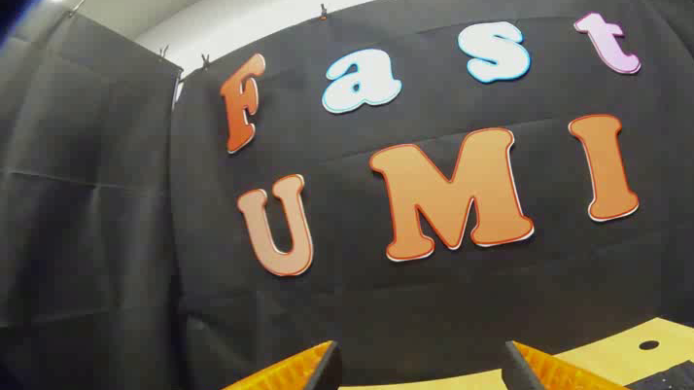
What depth would a depth sensor at the camera report for the spot at pixel (431, 44) (centimeters)? Roughly is fine. Digits only.
87
depth of the spot at pixel (299, 304)
I need it in centimeters. Roughly is fine. Digits only.
89
What is the distance between the camera and the spot at pixel (469, 173) (centimeters)? Roughly is fine. Digits only.
74
What's the depth to the spot at pixel (349, 240) (centimeters)? Roughly is fine. Digits only.
87
Give an estimate of the distance between the spot at pixel (469, 173) and the spot at pixel (349, 240). I need it in centimeters. Roughly is fine. Digits only.
39
